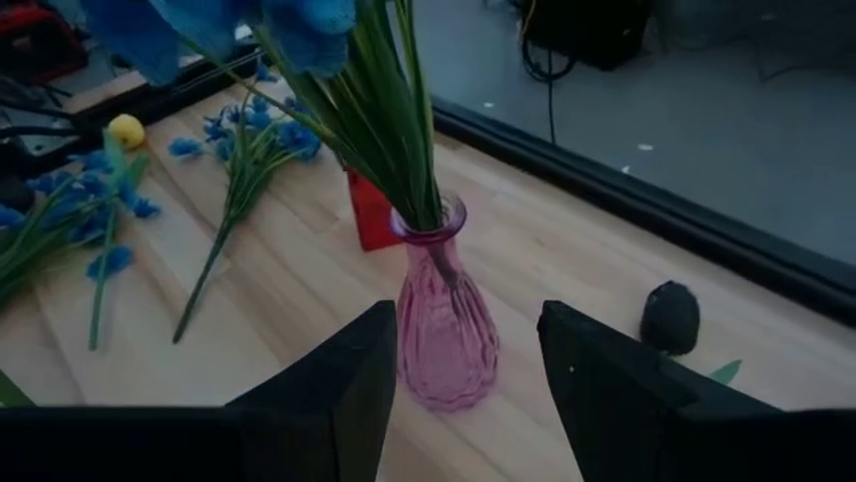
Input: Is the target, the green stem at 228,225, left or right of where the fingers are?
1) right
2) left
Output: 2
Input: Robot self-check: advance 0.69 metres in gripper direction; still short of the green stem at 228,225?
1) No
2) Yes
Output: 1
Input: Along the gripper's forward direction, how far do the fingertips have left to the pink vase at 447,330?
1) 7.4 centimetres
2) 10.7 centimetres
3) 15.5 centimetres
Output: 2
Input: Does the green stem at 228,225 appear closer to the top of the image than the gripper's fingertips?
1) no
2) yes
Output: 2
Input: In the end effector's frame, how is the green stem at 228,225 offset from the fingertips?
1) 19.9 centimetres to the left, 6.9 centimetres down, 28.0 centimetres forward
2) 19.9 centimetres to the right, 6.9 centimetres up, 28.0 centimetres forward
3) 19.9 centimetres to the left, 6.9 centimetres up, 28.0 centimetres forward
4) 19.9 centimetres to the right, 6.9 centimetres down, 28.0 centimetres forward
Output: 1
